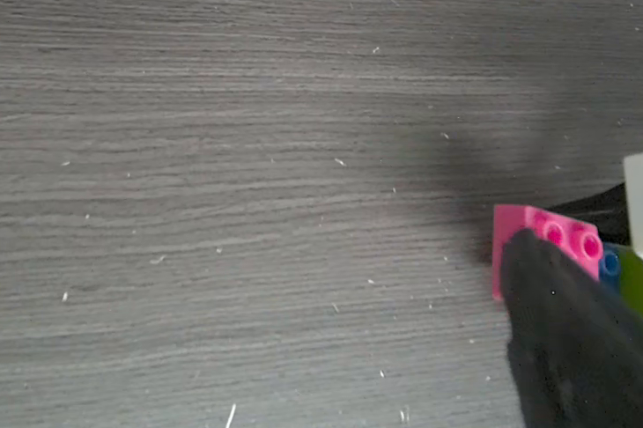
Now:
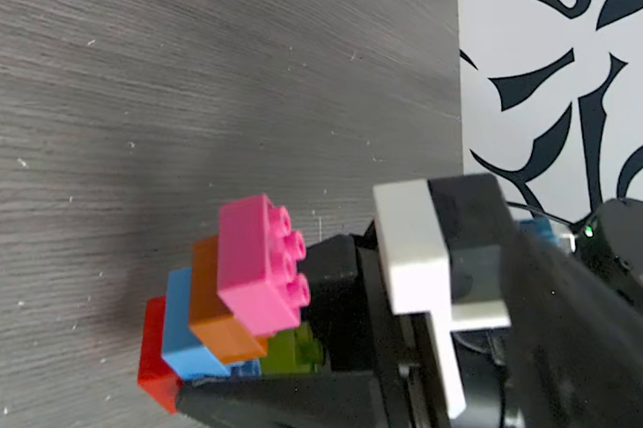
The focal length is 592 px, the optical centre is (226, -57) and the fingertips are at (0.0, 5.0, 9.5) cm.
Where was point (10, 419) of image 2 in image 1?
[387, 382]
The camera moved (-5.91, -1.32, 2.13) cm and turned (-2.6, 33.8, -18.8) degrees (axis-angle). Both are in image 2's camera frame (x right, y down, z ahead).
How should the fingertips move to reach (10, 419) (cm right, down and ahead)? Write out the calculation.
In image 1: (387, 382)
Lens distortion: small, but non-square pixels can throw off triangulation
Depth by eye ≈ 22.3 cm
Right of the camera ≈ -8.2 cm
Down from the camera ≈ 16.9 cm
Offset = (right, down, depth) - fingertips = (-8.2, 16.9, 22.3) - (0.0, 5.0, 9.5) = (-8.2, 11.9, 12.8) cm
Would closing now pinch that exact spot? no
